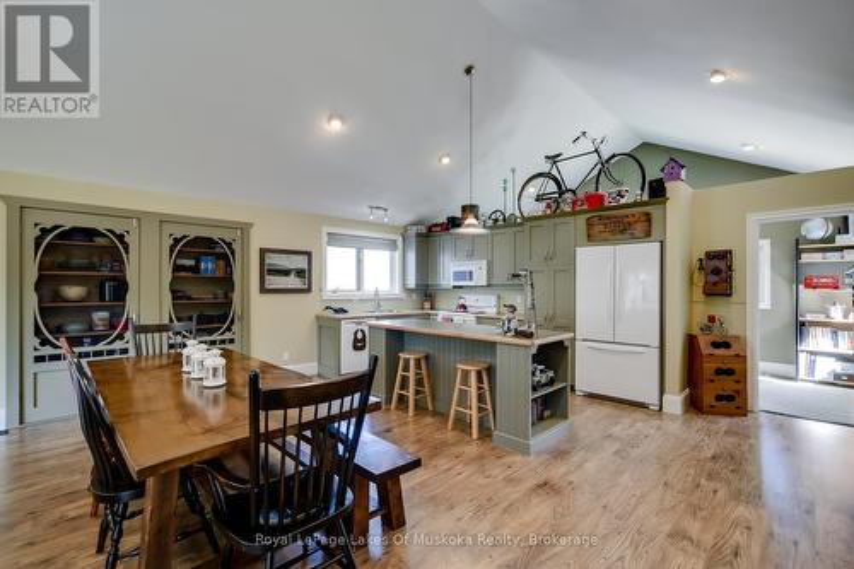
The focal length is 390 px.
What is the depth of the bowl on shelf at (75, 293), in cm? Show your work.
Opposite edges: (58, 292), (88, 293)
True size ~ 29.0 cm
Size in the image = sqrt((88 - 58)**2 + (293 - 292)**2) = 30 px
Depth = focal length * true size / size in the image = 390 * 29.0 / 30 = 377.0 cm
